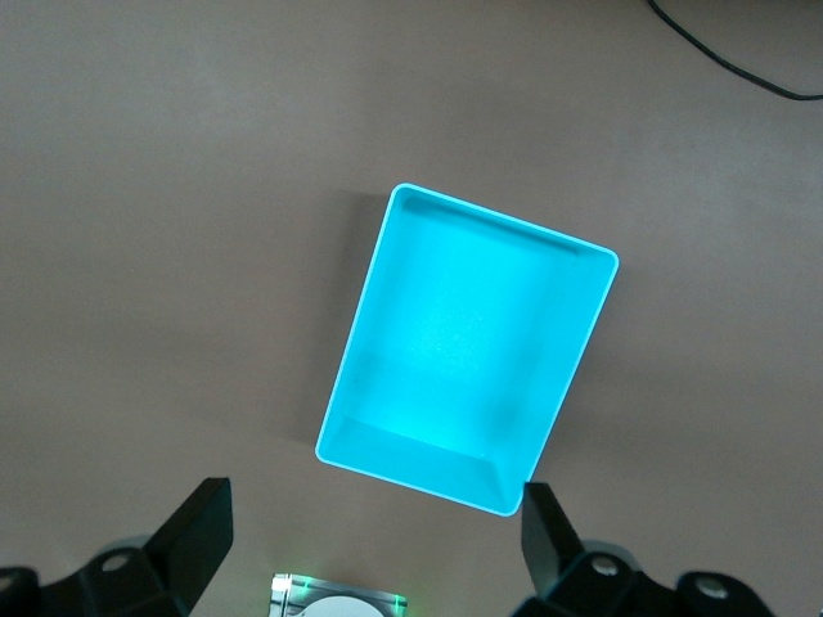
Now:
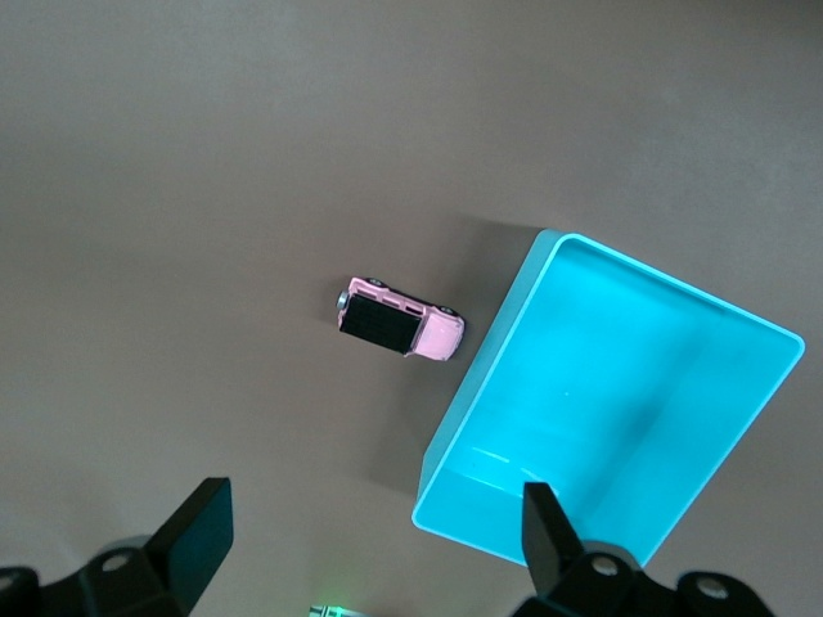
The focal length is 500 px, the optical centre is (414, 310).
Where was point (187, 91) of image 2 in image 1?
[132, 117]
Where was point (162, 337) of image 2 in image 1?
[125, 325]
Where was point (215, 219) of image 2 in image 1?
[162, 218]
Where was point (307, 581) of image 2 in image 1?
[269, 549]
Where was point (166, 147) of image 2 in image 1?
[118, 163]
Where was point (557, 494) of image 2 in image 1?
[483, 443]
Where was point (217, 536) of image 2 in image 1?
on the gripper
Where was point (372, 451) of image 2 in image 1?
[312, 415]
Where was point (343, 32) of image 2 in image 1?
[250, 58]
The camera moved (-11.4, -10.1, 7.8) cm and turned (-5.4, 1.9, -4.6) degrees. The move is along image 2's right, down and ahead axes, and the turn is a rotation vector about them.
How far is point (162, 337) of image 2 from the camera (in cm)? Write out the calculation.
Match in image 1: (125, 325)
Lens distortion: small
Corrected for the turn = (125, 325) rotated by (5.4, -1.9, 4.6) degrees = (103, 253)
Shift in y = 253 - 337 = -84 px
Pixels from centre = 253 - 310 = -57 px
Depth = (focal length · move down - pixels from centre · move ahead) / shift = (500 · (-10.1) - (-57) · 7.8) / (-84) = (-5050 - (-444.6)) / (-84) = -4605.4 / (-84) = 54.8 cm
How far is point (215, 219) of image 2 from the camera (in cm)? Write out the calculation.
Match in image 1: (162, 218)
Lens distortion: small
Corrected for the turn = (162, 218) rotated by (5.4, -1.9, 4.6) degrees = (145, 145)
Shift in y = 145 - 219 = -74 px
Pixels from centre = 145 - 310 = -165 px
Depth = (focal length · move down - pixels from centre · move ahead) / shift = (500 · (-10.1) - (-165) · 7.8) / (-74) = (-5050 - (-1287)) / (-74) = -3763 / (-74) = 50.9 cm
